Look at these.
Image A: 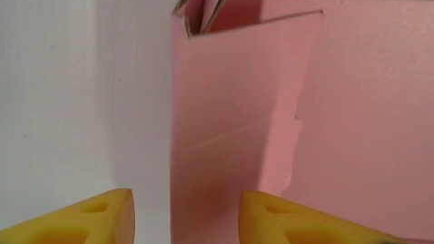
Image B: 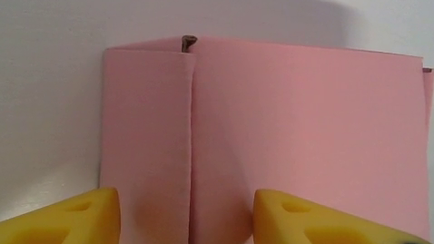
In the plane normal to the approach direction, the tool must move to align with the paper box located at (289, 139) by 1 inch to the right and 0 inches up.
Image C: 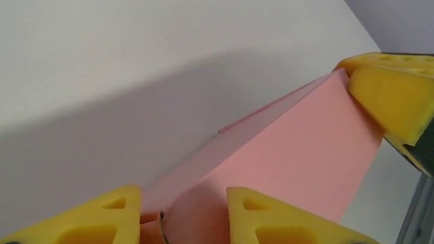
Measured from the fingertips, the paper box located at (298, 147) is 2 inches away.
